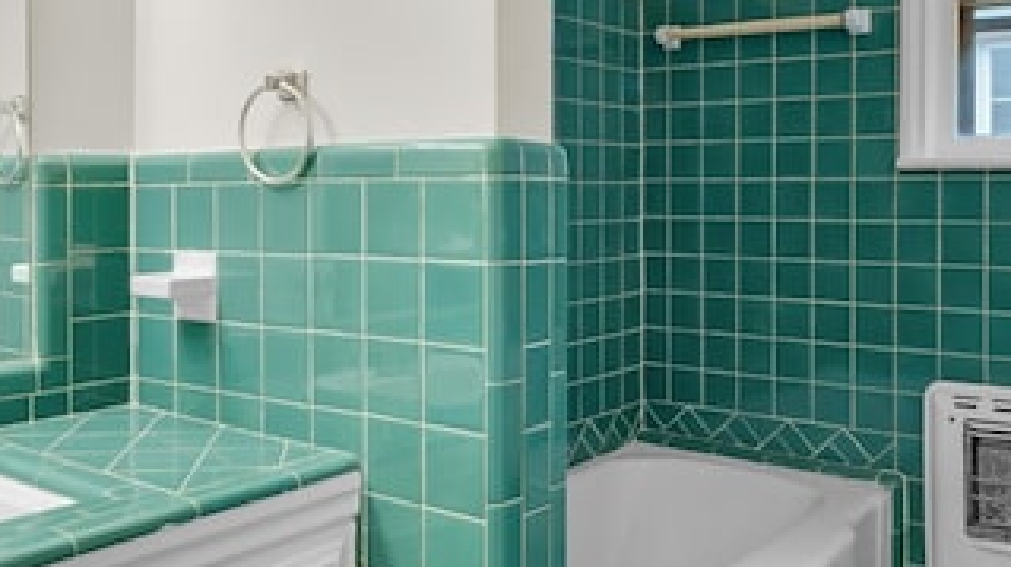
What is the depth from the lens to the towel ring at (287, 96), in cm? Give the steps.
Opposite edges: (277, 70), (277, 188)
True size across the view ≈ 17.5 cm
Size in the image = 188 - 70 = 118 px
Focal length ≈ 1020 px
Depth = focal length · true size / size in the image = 1020 · 17.5 / 118 = 151.3 cm
